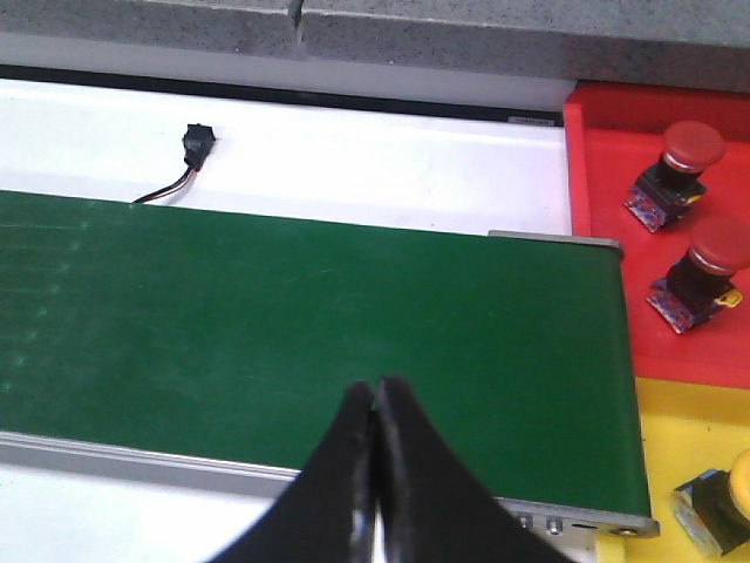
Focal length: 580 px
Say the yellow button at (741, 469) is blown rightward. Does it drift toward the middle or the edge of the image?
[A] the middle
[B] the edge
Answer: B
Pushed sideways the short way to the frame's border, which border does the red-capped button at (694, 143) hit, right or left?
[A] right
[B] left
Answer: A
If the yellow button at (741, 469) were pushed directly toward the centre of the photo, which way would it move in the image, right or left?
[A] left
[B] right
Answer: A
